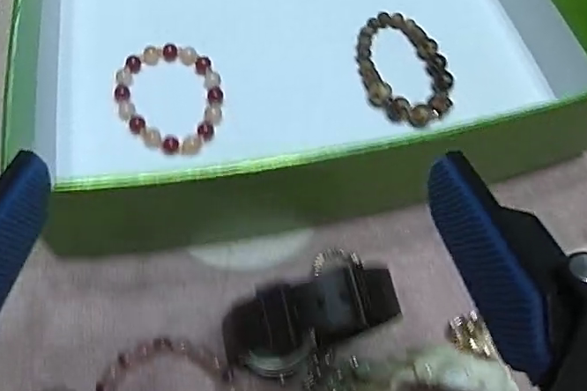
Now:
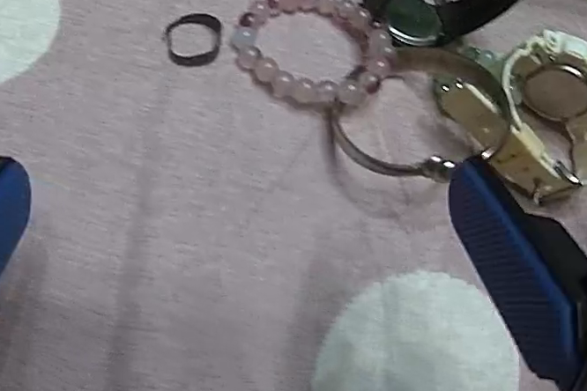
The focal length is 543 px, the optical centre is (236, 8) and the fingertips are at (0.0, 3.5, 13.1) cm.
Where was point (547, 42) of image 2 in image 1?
[423, 371]
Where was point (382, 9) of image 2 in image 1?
[235, 358]
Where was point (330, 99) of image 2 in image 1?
out of view
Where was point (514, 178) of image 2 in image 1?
out of view
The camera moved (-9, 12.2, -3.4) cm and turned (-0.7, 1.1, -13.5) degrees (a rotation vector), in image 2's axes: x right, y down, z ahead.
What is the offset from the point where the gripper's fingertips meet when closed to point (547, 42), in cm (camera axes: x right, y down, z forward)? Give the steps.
Match in image 1: (423, 371)
Lens distortion: too large to triangulate
Depth: about 18.1 cm
Right of the camera: about 11.8 cm
Down from the camera: about 1.3 cm
From the fingertips = (right, down, depth) - fingertips = (11.8, 1.3, 18.1) - (0.0, 3.5, 13.1) = (11.8, -2.2, 5.0) cm
Would the fingertips close on that exact spot? no
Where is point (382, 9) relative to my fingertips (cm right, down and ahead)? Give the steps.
Match in image 1: (235, 358)
Lens distortion: too large to triangulate
Depth: about 20.4 cm
Right of the camera = (x - centre x) * depth / focal length = (382 - 236) * 20.4 / 543 = 5.5 cm
Down from the camera = (y - centre y) * depth / focal length = (9 - 8) * 20.4 / 543 = 0.0 cm
From the fingertips = (right, down, depth) - fingertips = (5.5, 0.0, 20.4) - (0.0, 3.5, 13.1) = (5.5, -3.5, 7.3) cm
Would the fingertips close on that exact spot? no
